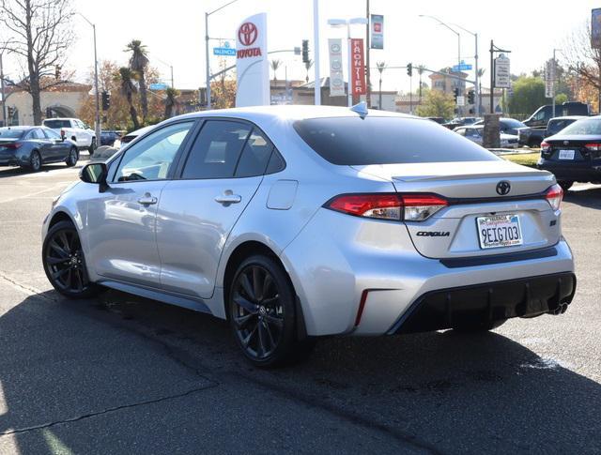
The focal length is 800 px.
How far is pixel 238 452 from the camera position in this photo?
11.9 feet

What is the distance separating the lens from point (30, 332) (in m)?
5.86

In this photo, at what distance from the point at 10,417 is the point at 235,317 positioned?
4.87ft

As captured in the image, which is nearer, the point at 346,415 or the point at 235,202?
the point at 346,415

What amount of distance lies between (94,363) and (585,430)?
9.64 feet

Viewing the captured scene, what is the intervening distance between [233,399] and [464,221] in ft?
5.25

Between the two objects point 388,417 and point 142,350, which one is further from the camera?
point 142,350

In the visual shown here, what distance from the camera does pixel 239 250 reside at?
5.00 metres

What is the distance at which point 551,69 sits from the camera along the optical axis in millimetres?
41594

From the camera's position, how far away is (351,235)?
4.31 m

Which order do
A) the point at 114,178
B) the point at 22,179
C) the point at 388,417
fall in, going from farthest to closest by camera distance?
the point at 22,179 → the point at 114,178 → the point at 388,417

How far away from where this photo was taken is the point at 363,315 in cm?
432

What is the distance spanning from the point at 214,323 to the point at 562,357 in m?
2.59

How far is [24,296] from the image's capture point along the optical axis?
710cm

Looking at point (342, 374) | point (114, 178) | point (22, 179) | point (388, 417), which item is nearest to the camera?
point (388, 417)

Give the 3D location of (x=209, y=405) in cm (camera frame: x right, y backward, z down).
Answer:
(-48, -425, 95)

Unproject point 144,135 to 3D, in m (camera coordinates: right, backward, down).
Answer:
(-1.23, -6.29, -0.73)

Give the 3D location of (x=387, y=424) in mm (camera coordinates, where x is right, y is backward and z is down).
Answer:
(431, -3955, 978)

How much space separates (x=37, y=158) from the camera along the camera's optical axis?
26906mm

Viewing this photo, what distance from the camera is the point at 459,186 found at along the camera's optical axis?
4.41 metres

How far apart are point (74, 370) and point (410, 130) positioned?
2653mm

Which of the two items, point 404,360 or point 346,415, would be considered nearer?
point 346,415

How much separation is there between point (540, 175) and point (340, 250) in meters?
1.40
